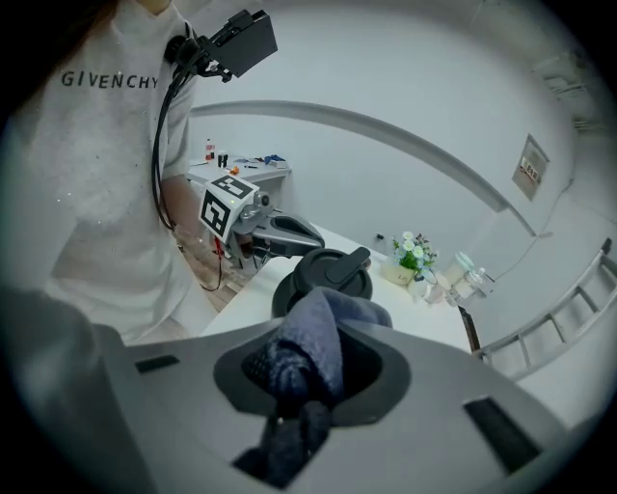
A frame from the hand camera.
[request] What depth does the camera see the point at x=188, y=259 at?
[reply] 1.200 metres
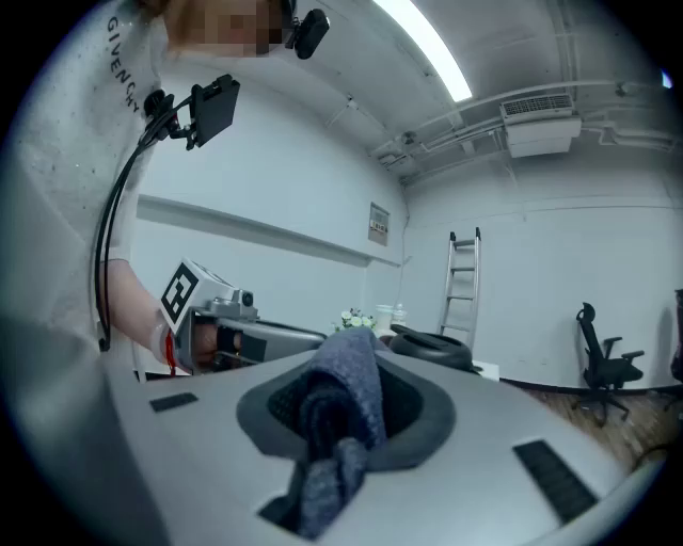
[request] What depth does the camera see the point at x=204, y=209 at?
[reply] 0.984 metres
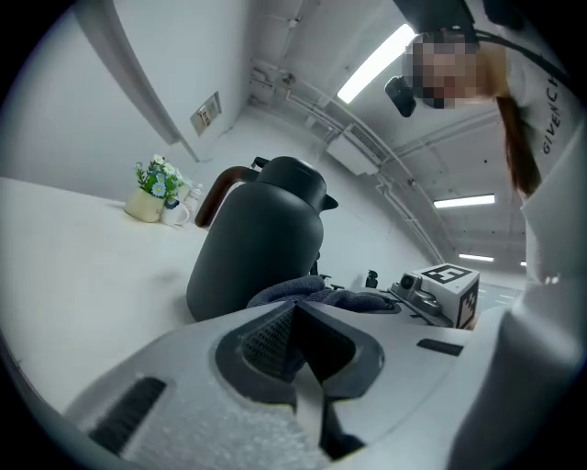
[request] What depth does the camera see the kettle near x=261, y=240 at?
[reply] 0.116 metres
